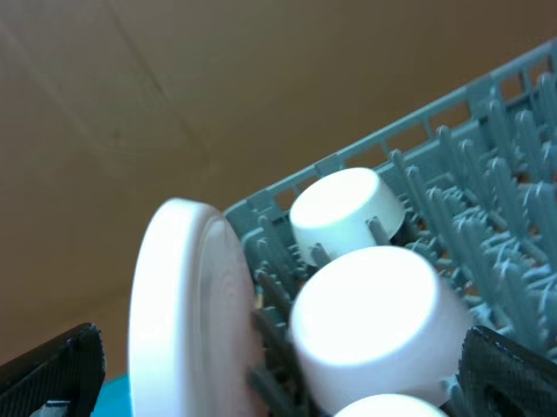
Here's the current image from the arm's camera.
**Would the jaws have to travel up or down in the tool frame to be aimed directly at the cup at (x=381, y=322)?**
down

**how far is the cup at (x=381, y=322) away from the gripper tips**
13.0 cm

